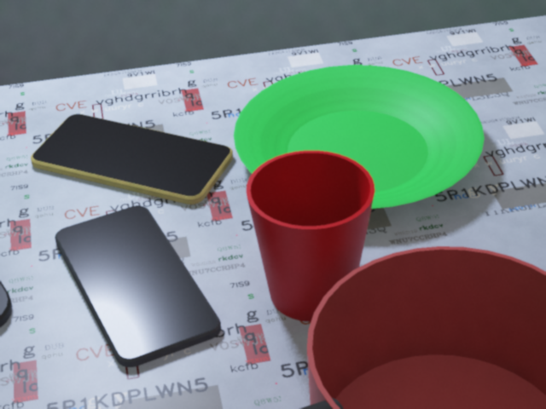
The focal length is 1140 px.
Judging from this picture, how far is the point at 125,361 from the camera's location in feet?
2.493

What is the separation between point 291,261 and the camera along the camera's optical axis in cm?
75.0

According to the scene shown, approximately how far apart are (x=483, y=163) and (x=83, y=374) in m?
0.374

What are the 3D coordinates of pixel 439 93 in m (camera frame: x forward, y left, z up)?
(0.976, -0.143, 0.095)

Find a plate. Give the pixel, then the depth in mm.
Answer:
(367, 127), 968 mm

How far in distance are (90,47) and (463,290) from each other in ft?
2.268

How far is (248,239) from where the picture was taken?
0.864 meters

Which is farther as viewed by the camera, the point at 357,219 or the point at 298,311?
the point at 298,311

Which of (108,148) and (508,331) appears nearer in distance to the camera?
(508,331)

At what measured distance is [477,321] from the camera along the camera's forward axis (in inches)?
28.95

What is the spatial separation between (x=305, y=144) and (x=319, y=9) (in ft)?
1.318

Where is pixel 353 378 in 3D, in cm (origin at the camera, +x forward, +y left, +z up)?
(74.2, -5.3, -11.4)

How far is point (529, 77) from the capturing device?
1.028 m

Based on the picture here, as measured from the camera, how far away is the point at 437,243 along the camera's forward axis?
854mm

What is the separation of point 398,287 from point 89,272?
0.240 m

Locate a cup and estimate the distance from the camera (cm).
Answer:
[309,203], 80.9 cm

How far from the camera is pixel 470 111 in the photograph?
37.33 inches

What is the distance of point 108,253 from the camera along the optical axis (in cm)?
84.4

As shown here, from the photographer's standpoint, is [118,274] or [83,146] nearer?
[118,274]
